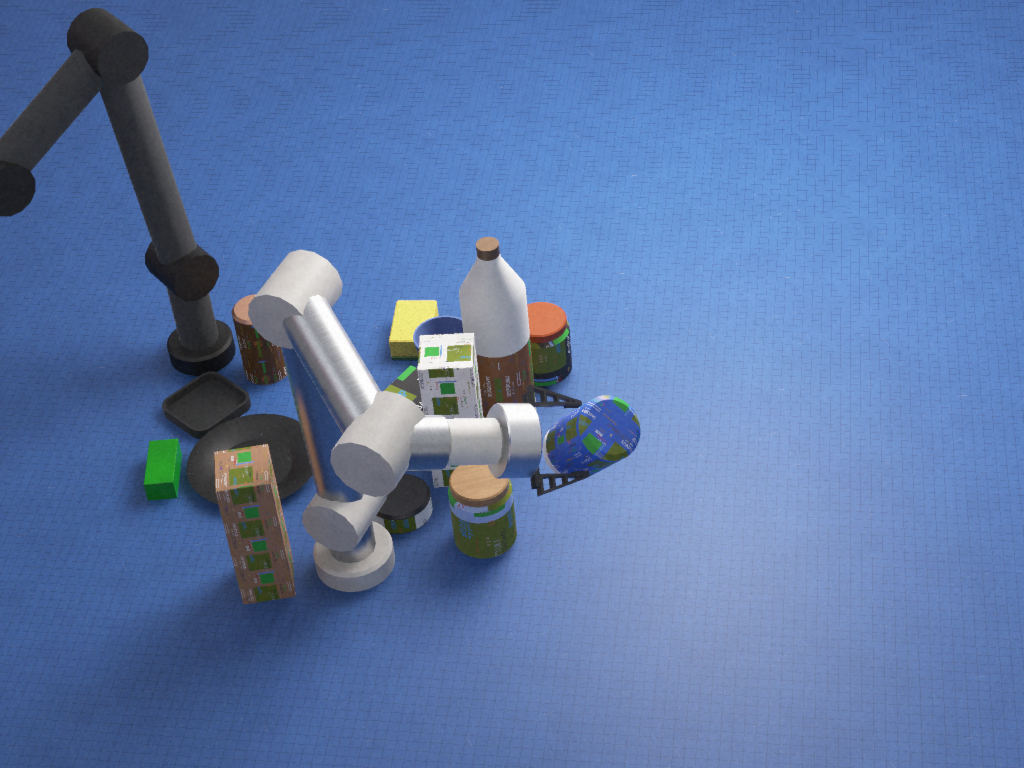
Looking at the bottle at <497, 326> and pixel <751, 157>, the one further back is pixel <751, 157>.
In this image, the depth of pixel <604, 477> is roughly 2.6 meters.
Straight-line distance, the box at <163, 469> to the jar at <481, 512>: 0.5 meters.
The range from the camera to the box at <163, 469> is 2.6 meters.
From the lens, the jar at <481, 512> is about 2.4 meters away.
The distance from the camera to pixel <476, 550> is 2.5 meters.
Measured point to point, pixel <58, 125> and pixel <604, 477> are 0.8 meters apart.
